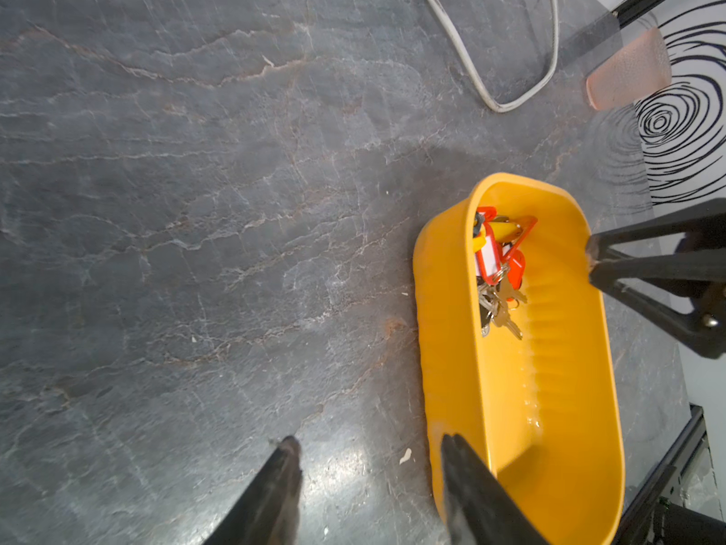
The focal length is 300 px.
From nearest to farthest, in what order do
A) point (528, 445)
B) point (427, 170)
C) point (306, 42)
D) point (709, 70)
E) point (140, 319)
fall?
point (140, 319) → point (306, 42) → point (427, 170) → point (528, 445) → point (709, 70)

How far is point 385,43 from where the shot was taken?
0.24 metres

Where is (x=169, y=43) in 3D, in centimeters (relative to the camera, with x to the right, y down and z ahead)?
(-10.1, -11.2, 16.3)

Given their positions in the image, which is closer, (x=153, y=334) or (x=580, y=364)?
(x=153, y=334)

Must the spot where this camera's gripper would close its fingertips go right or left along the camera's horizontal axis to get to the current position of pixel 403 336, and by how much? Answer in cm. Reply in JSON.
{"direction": "right", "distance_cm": 2.7}

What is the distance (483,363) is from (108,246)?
0.20m

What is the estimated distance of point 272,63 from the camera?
0.19m

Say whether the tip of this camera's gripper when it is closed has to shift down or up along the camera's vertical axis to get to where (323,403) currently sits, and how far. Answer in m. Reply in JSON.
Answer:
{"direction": "down", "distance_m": 0.023}

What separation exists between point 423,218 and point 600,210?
345mm

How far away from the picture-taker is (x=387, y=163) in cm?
23.1

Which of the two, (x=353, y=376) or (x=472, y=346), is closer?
(x=472, y=346)

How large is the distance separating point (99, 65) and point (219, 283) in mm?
109

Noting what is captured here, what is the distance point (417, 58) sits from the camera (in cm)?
26.1

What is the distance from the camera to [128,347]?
140mm

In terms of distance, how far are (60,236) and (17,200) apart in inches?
0.72

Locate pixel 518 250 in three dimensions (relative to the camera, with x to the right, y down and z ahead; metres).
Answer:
(0.152, -0.020, 0.291)

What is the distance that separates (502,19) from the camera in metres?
0.34

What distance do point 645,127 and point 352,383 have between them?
2.595 feet

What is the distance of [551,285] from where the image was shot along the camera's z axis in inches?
11.28

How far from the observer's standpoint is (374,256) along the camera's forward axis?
214 mm

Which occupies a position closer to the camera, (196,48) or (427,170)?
(196,48)

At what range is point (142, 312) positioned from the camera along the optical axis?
0.472 feet

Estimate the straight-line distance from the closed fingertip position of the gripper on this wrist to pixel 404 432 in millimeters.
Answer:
130

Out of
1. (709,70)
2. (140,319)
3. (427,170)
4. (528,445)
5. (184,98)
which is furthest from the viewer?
(709,70)

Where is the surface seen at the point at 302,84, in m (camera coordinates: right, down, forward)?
(-0.039, -0.115, 0.201)

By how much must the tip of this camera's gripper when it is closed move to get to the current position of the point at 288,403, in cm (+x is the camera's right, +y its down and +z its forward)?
(-4.4, 1.8, 7.8)

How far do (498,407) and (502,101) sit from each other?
0.953 feet
